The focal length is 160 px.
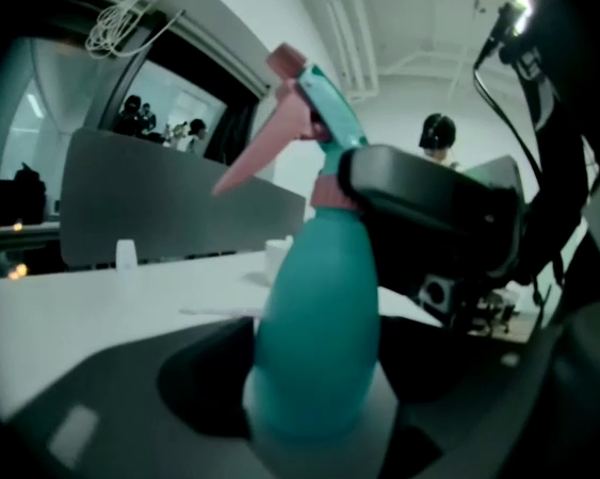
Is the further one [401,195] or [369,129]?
[369,129]

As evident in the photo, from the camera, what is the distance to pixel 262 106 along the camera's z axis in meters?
0.85

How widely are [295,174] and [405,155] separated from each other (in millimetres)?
1032

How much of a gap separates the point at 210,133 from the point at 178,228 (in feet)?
3.37

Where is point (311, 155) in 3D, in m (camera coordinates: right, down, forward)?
(0.084, -0.660, 1.174)

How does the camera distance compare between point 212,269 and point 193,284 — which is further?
point 212,269

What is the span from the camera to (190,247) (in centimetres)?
35.5

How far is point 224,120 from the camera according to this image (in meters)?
0.91

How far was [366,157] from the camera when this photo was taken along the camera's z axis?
0.07 metres

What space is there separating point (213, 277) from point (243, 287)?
0.07 meters

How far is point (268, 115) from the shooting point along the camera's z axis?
0.83m

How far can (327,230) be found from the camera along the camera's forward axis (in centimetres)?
6.5

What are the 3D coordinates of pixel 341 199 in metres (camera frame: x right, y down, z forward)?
(0.021, -0.021, 0.079)

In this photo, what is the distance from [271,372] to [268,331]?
0.02m

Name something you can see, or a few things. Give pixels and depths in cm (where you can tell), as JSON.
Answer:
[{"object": "spray bottle", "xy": [317, 328], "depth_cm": 5.8}, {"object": "pink trigger", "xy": [255, 158]}]

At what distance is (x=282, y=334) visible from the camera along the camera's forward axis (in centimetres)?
6.2

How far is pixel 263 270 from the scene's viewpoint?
381mm

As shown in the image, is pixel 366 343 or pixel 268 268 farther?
pixel 268 268
